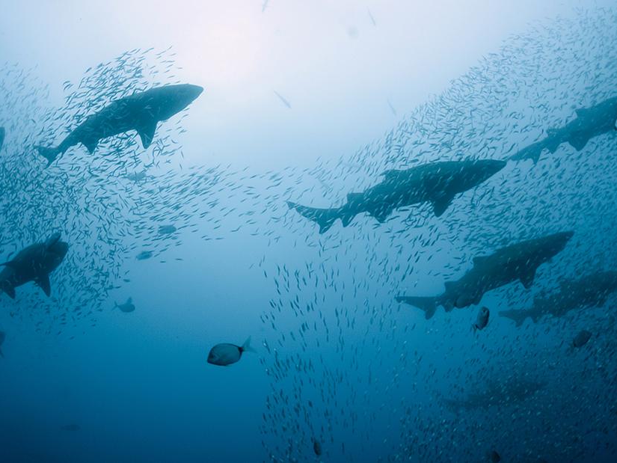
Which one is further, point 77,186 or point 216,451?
point 216,451

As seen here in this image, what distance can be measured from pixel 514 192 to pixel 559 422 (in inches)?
459

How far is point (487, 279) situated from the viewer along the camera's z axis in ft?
27.9

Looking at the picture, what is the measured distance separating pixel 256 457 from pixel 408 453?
4300 cm

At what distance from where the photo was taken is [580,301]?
10373 mm

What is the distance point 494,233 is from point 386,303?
35704mm

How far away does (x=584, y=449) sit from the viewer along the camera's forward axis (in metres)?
18.5

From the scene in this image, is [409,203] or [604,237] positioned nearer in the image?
[409,203]

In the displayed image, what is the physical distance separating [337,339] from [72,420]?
3906cm

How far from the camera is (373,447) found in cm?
5172

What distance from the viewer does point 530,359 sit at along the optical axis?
69.4 feet

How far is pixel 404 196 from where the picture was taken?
8.07m

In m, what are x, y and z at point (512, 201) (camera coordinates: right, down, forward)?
(13.74, -2.00, 24.52)

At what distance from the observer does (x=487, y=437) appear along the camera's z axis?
20.6 meters

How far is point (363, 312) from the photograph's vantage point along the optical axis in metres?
59.4

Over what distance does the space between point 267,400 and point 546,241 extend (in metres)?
9.01

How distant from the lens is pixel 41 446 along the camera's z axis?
3862 cm

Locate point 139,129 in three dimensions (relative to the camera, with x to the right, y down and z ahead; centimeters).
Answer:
(-320, -195, 721)

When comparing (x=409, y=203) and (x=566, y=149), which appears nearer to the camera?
(x=409, y=203)

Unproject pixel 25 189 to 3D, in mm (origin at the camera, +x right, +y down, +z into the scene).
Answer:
(-11845, -1755, 16093)

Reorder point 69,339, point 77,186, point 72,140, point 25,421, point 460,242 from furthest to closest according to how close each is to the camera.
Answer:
point 69,339 > point 25,421 > point 460,242 > point 77,186 > point 72,140

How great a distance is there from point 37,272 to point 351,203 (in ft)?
22.7

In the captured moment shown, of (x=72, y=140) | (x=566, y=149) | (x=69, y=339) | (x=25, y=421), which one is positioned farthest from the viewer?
(x=69, y=339)
